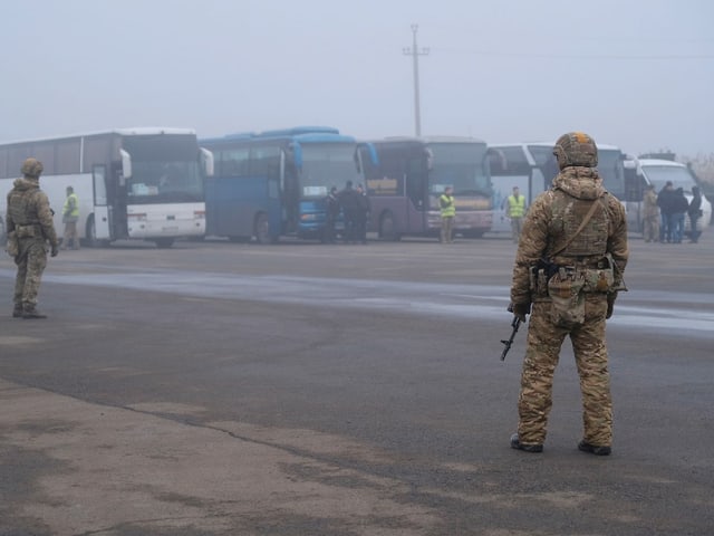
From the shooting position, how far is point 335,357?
39.3 feet

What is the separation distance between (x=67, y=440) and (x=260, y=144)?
111 ft

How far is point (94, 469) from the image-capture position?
7.25 meters

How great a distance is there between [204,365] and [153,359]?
699 millimetres

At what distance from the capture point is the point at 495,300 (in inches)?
711

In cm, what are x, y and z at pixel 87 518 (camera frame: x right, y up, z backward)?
(-120, -112, -614)

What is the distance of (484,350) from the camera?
41.0 ft

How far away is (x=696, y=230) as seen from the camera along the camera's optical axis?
40500 millimetres

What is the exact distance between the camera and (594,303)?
7.57m

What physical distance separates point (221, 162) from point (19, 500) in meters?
37.6

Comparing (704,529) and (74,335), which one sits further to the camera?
(74,335)

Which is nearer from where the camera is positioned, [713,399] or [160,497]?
[160,497]

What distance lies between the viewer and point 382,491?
6617mm

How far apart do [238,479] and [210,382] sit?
366 centimetres

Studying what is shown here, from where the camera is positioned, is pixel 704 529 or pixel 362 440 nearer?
pixel 704 529

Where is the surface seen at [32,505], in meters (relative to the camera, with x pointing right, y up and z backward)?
(-1.51, -1.10, -6.41)

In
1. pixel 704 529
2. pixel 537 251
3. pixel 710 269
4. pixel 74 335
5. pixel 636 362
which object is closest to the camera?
pixel 704 529

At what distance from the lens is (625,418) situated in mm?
8742

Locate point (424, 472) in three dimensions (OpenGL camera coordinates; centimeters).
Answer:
(35, -105, -707)

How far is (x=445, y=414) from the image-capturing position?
8.94m

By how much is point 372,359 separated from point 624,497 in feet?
18.1

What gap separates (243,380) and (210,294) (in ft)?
30.0

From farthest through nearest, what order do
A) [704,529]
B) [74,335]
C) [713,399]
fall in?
[74,335] → [713,399] → [704,529]
